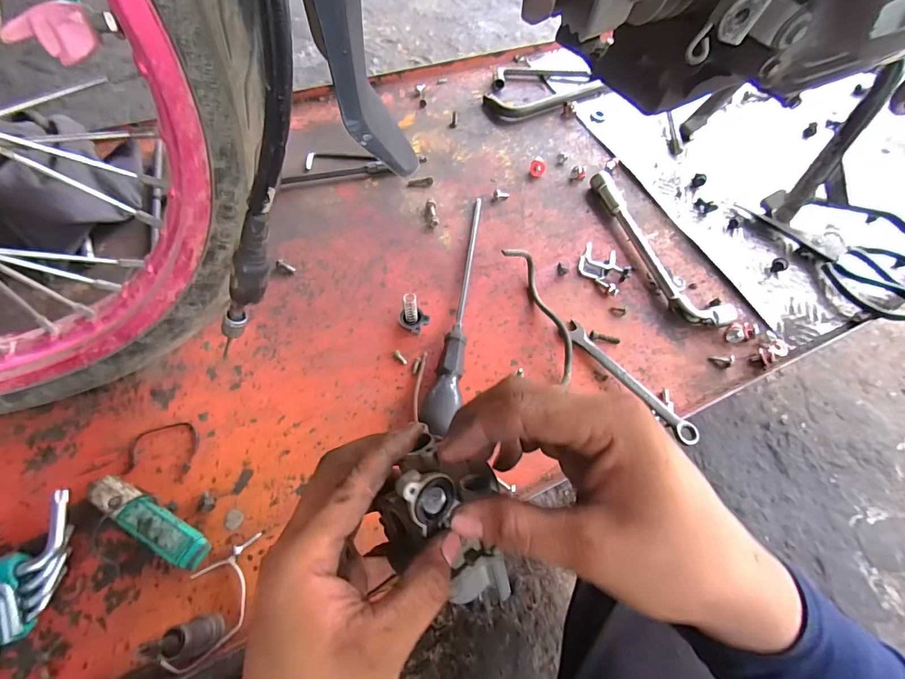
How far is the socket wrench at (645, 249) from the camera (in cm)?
48.3
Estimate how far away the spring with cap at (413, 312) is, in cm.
40.9
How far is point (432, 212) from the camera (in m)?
0.490
